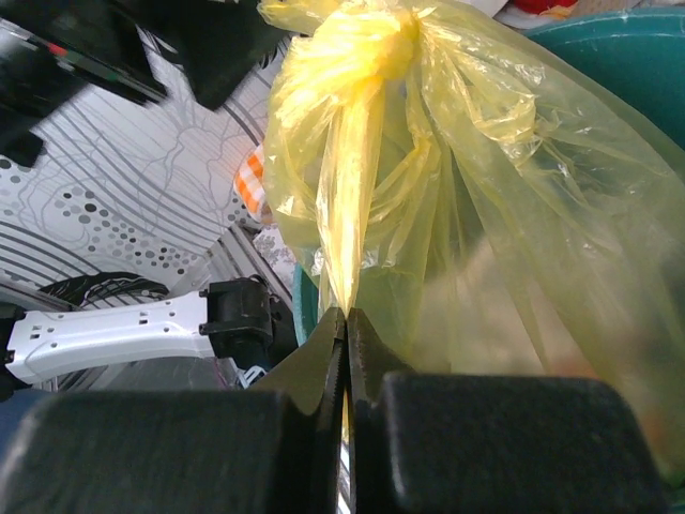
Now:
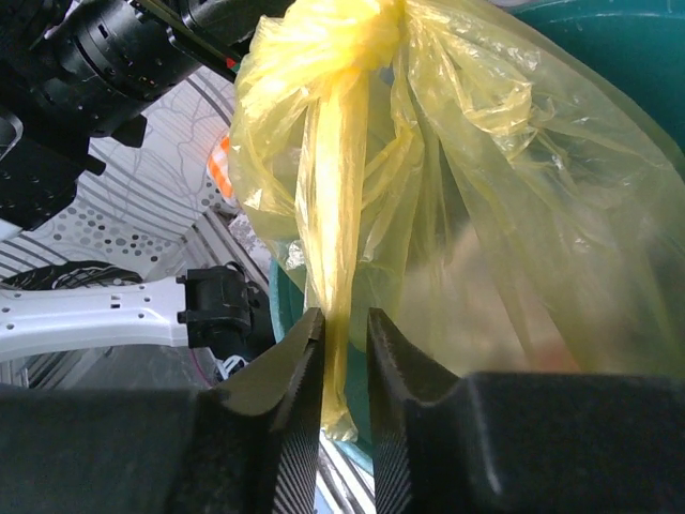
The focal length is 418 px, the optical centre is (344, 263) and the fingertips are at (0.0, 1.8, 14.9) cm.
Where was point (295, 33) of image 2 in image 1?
[325, 48]
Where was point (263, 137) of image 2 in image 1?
[297, 146]
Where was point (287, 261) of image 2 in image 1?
[312, 268]
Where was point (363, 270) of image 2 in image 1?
[385, 275]
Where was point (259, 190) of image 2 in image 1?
[291, 196]
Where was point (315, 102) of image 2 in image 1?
[339, 109]
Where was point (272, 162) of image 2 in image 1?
[304, 169]
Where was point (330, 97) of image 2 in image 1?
[354, 104]
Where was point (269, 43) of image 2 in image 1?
[300, 60]
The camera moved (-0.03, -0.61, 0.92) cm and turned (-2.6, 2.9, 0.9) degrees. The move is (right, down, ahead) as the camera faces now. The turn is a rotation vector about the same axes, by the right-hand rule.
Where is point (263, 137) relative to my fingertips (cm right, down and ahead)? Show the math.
Match in image 1: (297, 146)
Lens distortion: small, but the shift is too small to rely on once the turn is undone
Estimated depth ≈ 14.3 cm
Right of the camera = (x - centre x) · depth / focal length = (263 - 344) · 14.3 / 418 = -2.8 cm
Down from the camera = (y - centre y) · depth / focal length = (137 - 263) · 14.3 / 418 = -4.3 cm
From the fingertips = (right, down, depth) - fingertips = (-2.8, -4.3, 14.3) - (0.0, 1.8, 14.9) = (-2.8, -6.1, -0.6) cm
Would the fingertips close on that exact spot? no
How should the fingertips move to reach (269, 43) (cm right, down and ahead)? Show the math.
Match in image 1: (300, 60)
Lens distortion: small
With the camera's turn undone = (300, 60) rotated by (2.6, -2.9, -0.9) degrees = (274, 35)
Shift in y = 35 - 43 = -8 px, too small to triangulate
Estimated depth ≈ 13.6 cm
Right of the camera = (x - centre x) · depth / focal length = (269 - 344) · 13.6 / 418 = -2.4 cm
Down from the camera = (y - centre y) · depth / focal length = (43 - 263) · 13.6 / 418 = -7.2 cm
From the fingertips = (right, down, depth) - fingertips = (-2.4, -7.2, 13.6) - (0.0, 1.8, 14.9) = (-2.4, -9.0, -1.3) cm
Would the fingertips close on that exact spot? no
